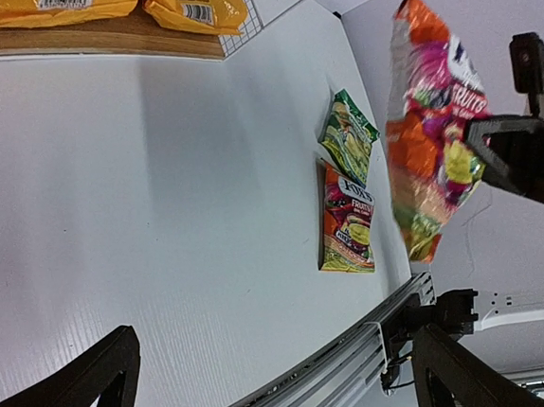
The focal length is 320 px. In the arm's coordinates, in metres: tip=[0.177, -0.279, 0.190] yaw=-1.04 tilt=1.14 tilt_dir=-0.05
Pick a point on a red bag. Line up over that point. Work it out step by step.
Red bag: pixel (349, 221)
Spot straight below the gripper: (88, 317)
Offset right in the image ≈ 0.331 m
Offset up in the image ≈ 0.150 m
Image right, in the arm's axes = (cos(yaw), sin(yaw)) = (cos(-1.04), sin(-1.04)) = (0.506, -0.862)
Image up, in the arm's axes = (-sin(yaw), cos(yaw)) = (0.862, 0.506)
Move = offset right × image right + offset up × image up = 0.331 × (0.506, -0.862) + 0.150 × (0.862, 0.506) = (0.297, -0.209) m
Goal = tip + move = (0.177, -0.279) + (0.297, -0.209) = (0.474, -0.488) m
Distance to move = √(0.297² + (-0.209)²) = 0.363 m
Lined up already (within 0.02 m)? 0.363 ≥ 0.02, so no
